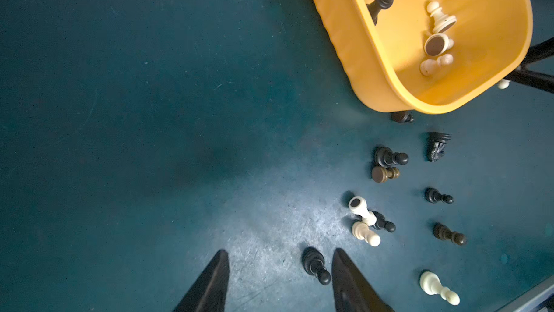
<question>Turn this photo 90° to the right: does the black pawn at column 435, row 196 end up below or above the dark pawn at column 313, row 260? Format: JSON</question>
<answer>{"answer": "below"}</answer>
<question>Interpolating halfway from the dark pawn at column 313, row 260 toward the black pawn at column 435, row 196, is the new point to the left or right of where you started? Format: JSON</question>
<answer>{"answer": "right"}</answer>
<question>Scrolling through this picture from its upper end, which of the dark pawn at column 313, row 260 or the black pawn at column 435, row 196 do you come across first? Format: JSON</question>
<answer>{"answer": "the black pawn"}</answer>
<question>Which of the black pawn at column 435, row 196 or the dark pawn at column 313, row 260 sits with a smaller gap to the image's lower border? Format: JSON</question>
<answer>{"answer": "the dark pawn"}</answer>
